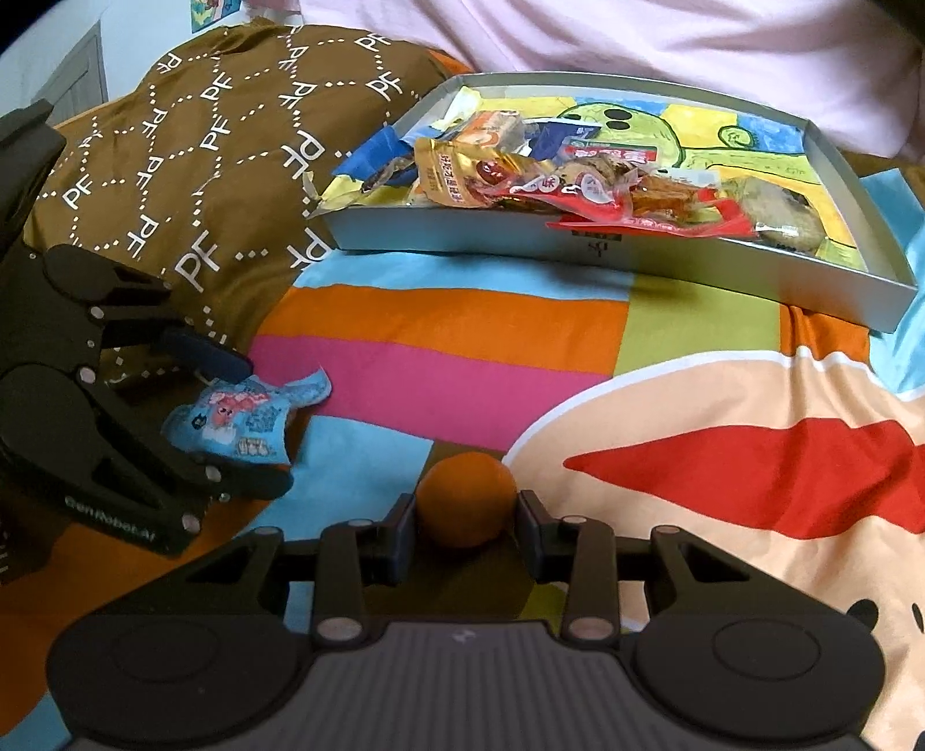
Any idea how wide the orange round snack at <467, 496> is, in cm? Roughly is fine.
3 cm
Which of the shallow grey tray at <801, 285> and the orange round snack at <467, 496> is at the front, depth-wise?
the orange round snack
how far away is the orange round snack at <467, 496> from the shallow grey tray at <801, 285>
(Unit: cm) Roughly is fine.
19 cm
